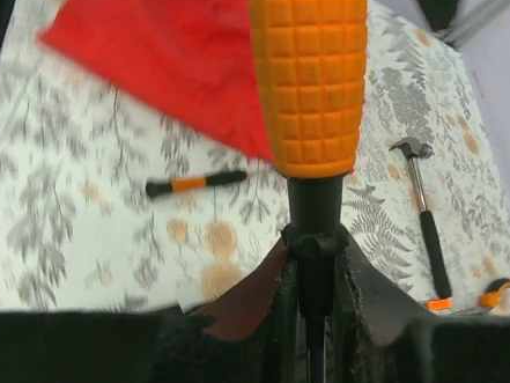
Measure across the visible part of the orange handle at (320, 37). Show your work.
True size ≈ 2.4 cm
Edges: (252, 39), (366, 37)
Size in pixels = √((366 - 252)² + (39 - 37)²) = 114 px
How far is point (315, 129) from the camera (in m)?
0.098
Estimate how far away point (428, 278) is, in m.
0.528
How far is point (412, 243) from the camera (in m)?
0.537
